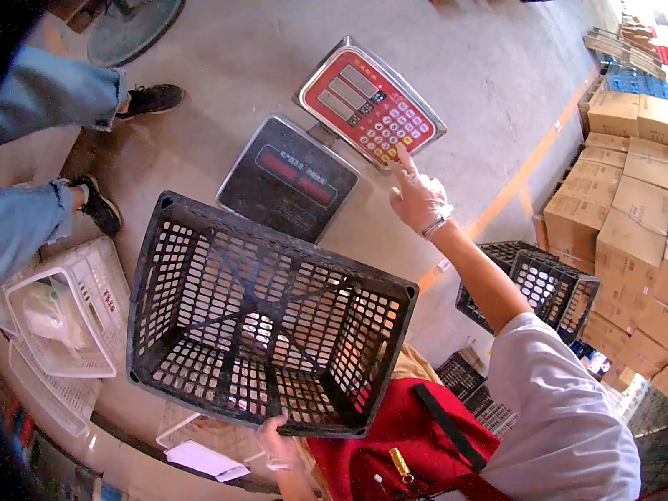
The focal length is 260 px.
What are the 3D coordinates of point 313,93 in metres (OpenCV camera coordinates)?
(-0.040, -0.266, 0.379)

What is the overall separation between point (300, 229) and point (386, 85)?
0.480m

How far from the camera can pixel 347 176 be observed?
28.18 inches

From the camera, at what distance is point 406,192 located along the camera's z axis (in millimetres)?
412

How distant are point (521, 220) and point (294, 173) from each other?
1.280m

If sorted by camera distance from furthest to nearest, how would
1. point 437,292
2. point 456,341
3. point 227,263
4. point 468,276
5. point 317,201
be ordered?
point 456,341, point 437,292, point 317,201, point 227,263, point 468,276

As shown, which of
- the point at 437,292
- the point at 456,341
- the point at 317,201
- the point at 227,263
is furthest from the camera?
the point at 456,341

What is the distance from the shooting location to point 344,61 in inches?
12.80

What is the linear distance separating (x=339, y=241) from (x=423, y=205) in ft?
1.734

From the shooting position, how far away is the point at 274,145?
0.641m

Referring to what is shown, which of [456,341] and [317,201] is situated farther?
[456,341]

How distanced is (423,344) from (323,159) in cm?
107.1

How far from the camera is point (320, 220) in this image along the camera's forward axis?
752 mm

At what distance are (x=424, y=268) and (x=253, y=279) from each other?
75.0 cm

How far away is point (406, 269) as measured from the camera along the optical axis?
1.062 metres

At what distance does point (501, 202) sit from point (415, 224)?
1.004 m

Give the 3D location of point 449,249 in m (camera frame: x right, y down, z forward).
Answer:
(0.179, -0.001, 0.372)

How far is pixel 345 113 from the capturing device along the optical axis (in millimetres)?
397

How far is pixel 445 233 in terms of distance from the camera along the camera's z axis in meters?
0.371

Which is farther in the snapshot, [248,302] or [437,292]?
[437,292]

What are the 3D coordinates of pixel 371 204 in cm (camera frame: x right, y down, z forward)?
(12.9, -16.2, 88.2)

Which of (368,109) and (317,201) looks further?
(317,201)

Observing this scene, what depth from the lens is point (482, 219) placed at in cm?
108.5
